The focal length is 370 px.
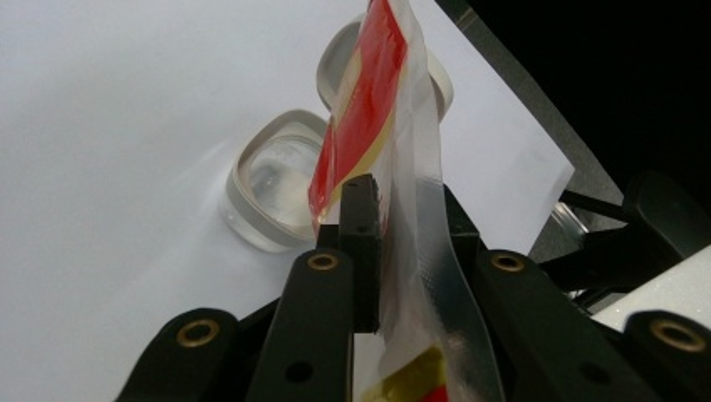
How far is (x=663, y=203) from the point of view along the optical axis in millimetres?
399

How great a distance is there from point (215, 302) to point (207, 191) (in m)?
0.09

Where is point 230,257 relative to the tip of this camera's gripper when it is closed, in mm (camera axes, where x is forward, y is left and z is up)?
(179, 110, -43)

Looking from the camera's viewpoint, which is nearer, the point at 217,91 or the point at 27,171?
the point at 27,171

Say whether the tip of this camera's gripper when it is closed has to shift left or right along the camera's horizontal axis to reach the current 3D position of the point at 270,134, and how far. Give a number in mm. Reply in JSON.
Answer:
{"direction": "left", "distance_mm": 64}

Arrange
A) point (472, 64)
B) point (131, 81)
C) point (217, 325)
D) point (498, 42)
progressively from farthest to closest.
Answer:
point (498, 42) → point (472, 64) → point (131, 81) → point (217, 325)

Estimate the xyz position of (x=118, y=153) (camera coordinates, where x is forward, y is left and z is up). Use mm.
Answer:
(274, 180, 37)

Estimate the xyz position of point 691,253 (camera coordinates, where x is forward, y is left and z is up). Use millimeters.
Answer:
(389, -362, -57)

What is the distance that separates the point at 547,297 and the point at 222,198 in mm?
275

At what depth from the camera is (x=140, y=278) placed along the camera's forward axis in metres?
0.26

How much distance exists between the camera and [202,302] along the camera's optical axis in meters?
0.28

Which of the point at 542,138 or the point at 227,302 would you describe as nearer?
the point at 227,302

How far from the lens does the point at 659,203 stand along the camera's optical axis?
397 mm

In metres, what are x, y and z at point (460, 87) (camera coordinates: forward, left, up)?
(0.426, -0.123, 0.133)

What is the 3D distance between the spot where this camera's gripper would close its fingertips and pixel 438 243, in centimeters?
3.6

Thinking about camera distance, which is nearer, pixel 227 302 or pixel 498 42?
pixel 227 302

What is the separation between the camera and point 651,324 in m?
0.06

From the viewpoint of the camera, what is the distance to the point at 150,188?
0.912 feet

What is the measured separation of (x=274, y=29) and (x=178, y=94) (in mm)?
114

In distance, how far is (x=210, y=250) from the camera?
0.937ft

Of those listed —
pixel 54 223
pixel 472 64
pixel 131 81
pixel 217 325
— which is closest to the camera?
pixel 217 325

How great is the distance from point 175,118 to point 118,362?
0.19 m

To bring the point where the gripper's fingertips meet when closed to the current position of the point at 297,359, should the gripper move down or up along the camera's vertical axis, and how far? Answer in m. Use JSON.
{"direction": "down", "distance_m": 0.021}

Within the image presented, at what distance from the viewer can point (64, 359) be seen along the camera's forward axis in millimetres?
236

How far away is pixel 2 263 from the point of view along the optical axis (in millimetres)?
234

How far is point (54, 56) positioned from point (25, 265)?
0.509 feet

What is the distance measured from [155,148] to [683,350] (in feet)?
1.04
